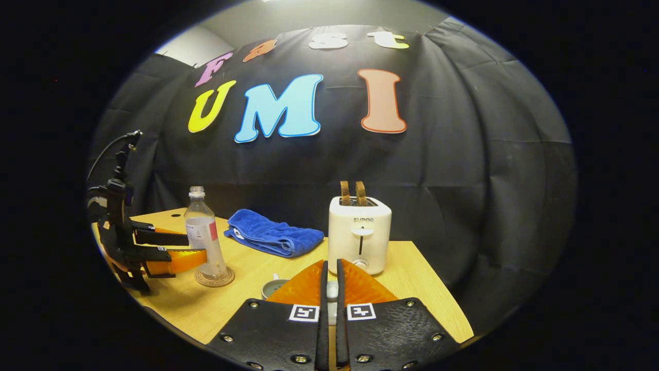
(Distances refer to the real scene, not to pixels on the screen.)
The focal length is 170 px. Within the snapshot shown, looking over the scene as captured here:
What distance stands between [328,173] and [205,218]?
0.393 meters

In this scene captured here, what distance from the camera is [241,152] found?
0.551 metres

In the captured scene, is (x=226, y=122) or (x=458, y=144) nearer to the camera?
(x=458, y=144)

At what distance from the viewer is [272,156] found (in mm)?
537

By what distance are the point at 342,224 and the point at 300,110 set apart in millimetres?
464

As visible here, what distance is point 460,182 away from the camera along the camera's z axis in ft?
1.292

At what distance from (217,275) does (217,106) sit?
0.765 m

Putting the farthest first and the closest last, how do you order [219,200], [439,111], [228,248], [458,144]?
1. [219,200]
2. [439,111]
3. [458,144]
4. [228,248]

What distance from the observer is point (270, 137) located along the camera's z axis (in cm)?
52.9

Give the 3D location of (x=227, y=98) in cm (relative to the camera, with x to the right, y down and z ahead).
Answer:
(-48.1, -49.0, 54.1)

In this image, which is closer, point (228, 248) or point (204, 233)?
point (204, 233)

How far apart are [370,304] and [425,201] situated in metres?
0.513

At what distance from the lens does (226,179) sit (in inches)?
22.48

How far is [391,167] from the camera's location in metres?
0.503

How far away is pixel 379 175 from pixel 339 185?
137mm

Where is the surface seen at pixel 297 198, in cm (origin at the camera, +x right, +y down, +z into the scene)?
(-11.1, 3.3, 54.8)

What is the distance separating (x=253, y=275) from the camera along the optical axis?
267mm

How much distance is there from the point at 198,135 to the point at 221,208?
0.430m

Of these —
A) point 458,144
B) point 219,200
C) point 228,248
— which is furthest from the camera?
point 219,200

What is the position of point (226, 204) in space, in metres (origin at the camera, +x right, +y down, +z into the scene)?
(-0.438, 0.070, 0.590)

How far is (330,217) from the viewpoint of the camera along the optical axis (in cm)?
30.4

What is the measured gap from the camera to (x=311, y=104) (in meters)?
0.499

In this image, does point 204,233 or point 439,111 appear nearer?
point 204,233
